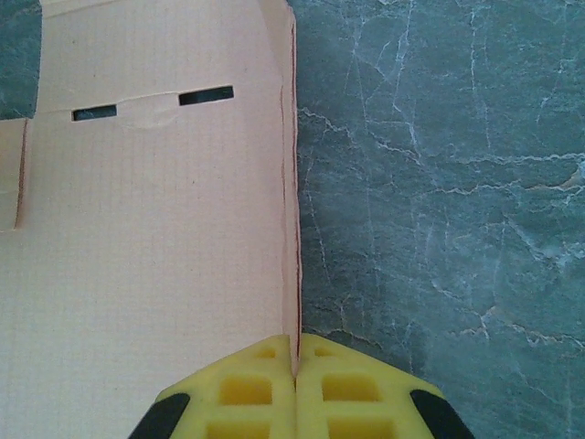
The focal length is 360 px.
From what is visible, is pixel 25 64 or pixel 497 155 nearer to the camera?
pixel 497 155

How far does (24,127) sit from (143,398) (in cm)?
11.0

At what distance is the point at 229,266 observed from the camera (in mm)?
117

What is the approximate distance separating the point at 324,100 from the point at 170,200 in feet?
0.209

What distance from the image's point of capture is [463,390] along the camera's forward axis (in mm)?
108

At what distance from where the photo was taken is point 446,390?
10.8 centimetres

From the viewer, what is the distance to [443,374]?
0.357ft

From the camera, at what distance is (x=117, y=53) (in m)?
0.132

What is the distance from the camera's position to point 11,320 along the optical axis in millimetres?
123

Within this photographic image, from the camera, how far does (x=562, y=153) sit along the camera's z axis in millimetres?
114

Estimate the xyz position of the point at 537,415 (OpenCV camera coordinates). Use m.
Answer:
(0.071, 0.059, 0.104)

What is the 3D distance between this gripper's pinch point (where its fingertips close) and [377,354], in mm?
32

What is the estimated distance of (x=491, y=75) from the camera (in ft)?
0.394

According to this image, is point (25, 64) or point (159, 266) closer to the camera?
point (159, 266)

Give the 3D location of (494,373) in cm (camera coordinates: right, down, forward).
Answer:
(6.0, 4.8, 10.7)

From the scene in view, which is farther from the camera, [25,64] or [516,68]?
[25,64]

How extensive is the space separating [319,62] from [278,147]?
0.117ft

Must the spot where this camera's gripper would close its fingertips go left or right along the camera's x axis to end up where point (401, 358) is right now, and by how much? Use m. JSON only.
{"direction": "right", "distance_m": 0.033}

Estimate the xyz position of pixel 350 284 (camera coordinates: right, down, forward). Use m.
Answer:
(0.018, 0.022, 0.116)

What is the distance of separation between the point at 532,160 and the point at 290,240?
0.083 meters

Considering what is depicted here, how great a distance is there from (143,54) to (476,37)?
0.391 feet

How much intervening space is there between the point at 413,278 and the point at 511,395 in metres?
0.044

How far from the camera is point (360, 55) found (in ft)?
0.414

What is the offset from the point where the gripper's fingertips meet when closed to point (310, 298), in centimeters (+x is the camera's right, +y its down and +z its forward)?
(0.4, -0.9, 2.3)

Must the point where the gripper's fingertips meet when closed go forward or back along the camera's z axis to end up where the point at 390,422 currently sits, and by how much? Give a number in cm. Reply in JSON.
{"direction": "back", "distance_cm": 3.6}
